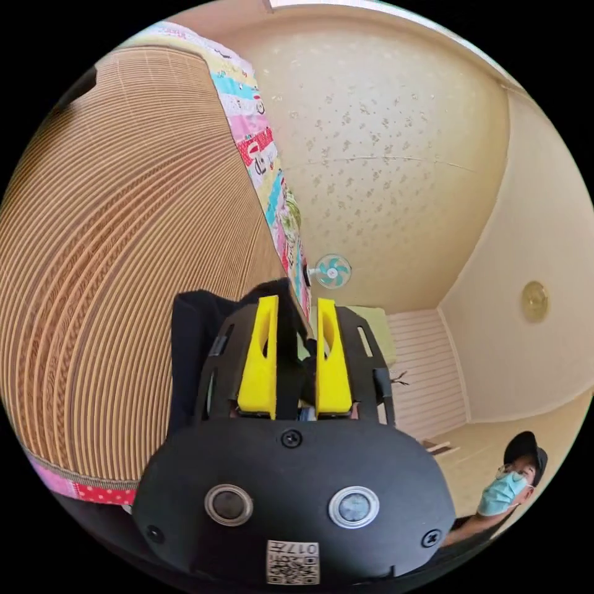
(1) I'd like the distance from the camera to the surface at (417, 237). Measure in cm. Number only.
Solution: 195.3
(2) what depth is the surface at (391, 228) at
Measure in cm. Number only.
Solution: 188.1
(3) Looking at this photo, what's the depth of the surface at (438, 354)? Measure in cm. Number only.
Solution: 290.3
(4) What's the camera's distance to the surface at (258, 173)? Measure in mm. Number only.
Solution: 824
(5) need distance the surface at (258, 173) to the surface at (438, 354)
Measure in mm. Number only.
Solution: 4180
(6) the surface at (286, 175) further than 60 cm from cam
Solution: Yes.
